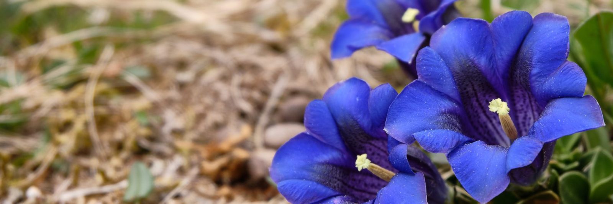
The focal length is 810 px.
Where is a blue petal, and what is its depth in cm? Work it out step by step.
Location: (473, 74)
Edges: (456, 19), (493, 144)
Size in the image = sqrt((493 - 456)^2 + (144 - 19)^2) = 130 px
Physical size: about 2.8 cm
Distance = focal length * physical size / size in the image = 810 * 2.8 / 130 = 17.4 cm
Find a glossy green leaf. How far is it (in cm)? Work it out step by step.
Location: (138, 182)
Edges: (133, 200), (144, 164)
Size in the image = sqrt((144 - 133)^2 + (200 - 164)^2) = 38 px
Physical size: about 1.0 cm
Distance = focal length * physical size / size in the image = 810 * 1.0 / 38 = 21.3 cm
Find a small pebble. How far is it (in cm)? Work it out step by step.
Location: (281, 133)
Edges: (264, 141), (303, 125)
Size in the image = sqrt((303 - 264)^2 + (141 - 125)^2) = 42 px
Physical size: about 1.3 cm
Distance = focal length * physical size / size in the image = 810 * 1.3 / 42 = 25.1 cm
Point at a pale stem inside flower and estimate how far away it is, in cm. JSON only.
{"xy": [504, 118], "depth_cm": 17.3}
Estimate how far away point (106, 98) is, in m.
0.285
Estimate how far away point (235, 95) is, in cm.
28.8
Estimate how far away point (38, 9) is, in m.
0.335
